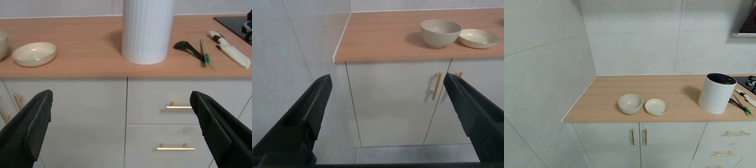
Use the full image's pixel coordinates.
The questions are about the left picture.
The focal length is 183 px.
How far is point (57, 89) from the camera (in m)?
0.53
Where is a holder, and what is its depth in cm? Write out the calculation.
Pixel: (148, 31)
Opposite edges: (122, 31), (170, 32)
Size in the image = sqrt((170 - 122)**2 + (32 - 31)**2) = 48 px
True size ~ 12.0 cm
Depth = focal length * true size / size in the image = 183 * 12.0 / 48 = 45.8 cm
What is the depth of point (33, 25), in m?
0.79
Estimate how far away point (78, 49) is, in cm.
56.5
